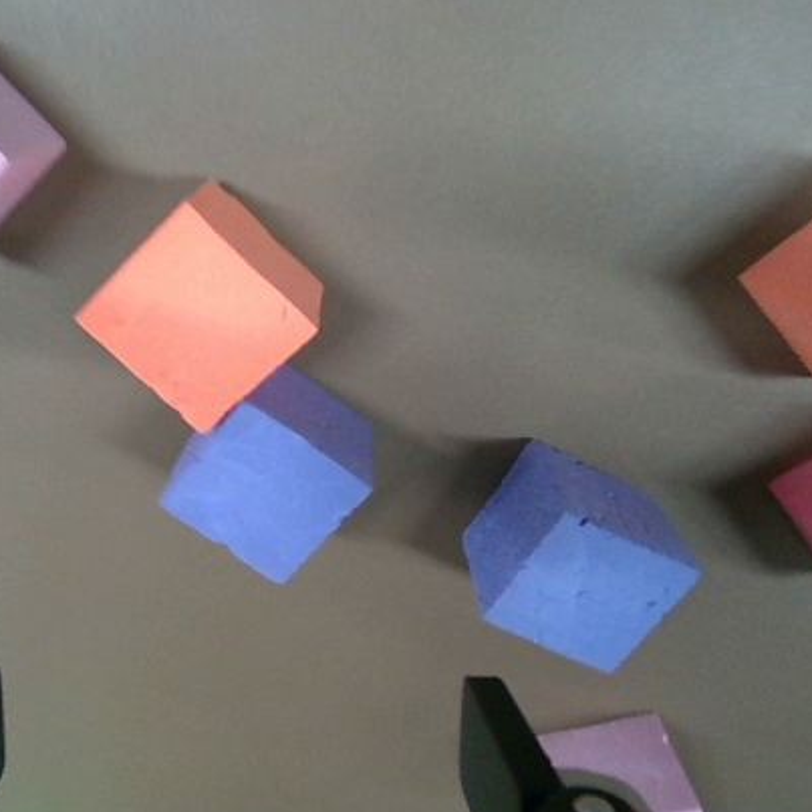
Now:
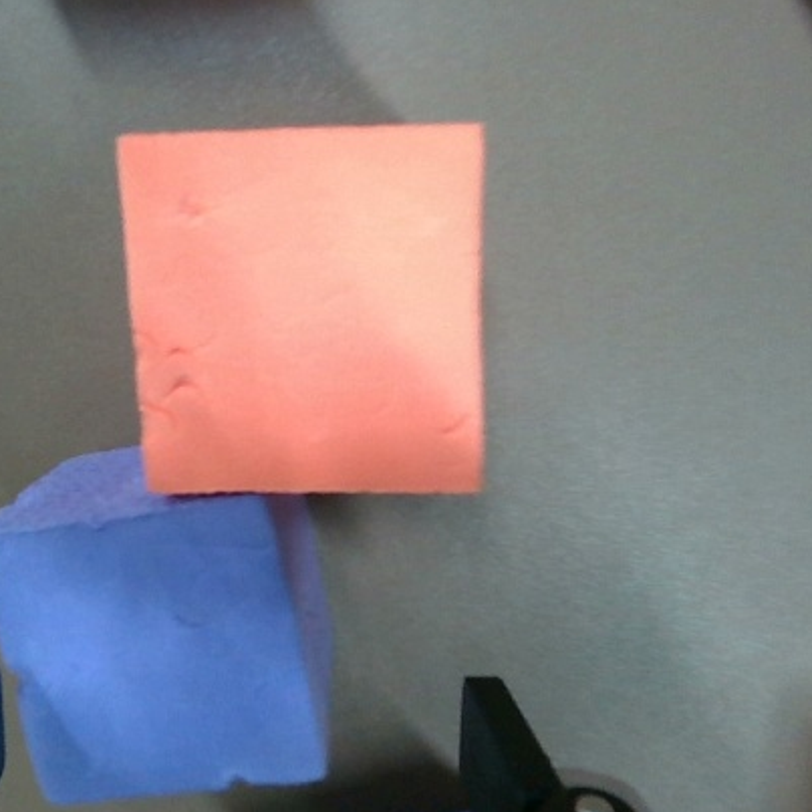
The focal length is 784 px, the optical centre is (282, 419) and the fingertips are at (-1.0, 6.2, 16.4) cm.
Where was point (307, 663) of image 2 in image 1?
[339, 458]
